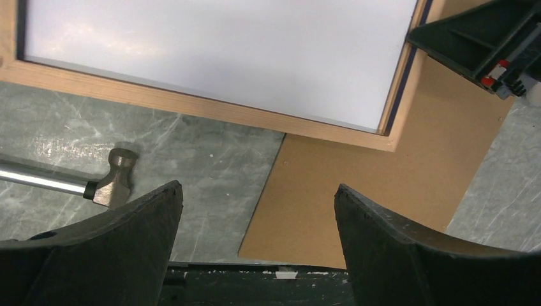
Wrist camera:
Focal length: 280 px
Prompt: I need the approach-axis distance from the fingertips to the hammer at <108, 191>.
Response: roughly 3.4 cm

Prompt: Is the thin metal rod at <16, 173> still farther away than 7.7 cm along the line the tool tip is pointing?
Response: no

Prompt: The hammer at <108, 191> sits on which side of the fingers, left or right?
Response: left

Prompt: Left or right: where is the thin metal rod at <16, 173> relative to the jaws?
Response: left

